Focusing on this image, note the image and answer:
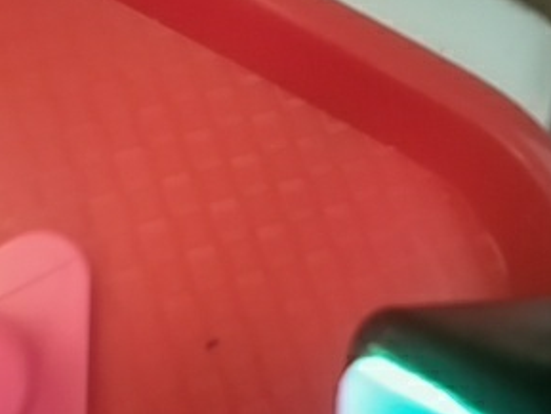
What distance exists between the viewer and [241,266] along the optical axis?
14.0 centimetres

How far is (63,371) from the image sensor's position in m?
0.111

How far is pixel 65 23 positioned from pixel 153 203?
48mm

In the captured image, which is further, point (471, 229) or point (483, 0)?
point (483, 0)

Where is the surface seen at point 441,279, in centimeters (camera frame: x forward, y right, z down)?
(15.5, 3.7, 1.6)

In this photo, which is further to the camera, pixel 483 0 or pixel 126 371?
pixel 483 0

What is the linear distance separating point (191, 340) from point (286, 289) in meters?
0.024

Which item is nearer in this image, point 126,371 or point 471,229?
point 126,371

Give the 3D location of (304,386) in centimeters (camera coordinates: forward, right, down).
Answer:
(13.9, 0.6, 3.8)

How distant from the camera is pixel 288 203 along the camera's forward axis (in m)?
0.147

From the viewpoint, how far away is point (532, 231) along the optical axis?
15.2 cm

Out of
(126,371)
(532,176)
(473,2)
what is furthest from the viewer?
(473,2)

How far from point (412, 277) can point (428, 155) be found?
28mm

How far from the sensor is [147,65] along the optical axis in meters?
0.143

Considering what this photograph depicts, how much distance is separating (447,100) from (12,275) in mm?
98

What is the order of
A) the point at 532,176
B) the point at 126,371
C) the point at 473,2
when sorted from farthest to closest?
the point at 473,2, the point at 532,176, the point at 126,371

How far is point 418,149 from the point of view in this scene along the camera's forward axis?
0.510 ft

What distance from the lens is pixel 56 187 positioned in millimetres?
130

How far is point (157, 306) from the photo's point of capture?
0.132 meters

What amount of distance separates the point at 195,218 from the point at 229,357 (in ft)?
0.100

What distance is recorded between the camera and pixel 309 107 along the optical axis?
15.4 cm

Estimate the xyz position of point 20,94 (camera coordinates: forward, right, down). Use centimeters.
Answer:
(13.2, -5.6, -2.5)

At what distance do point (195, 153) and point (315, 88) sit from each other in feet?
0.105
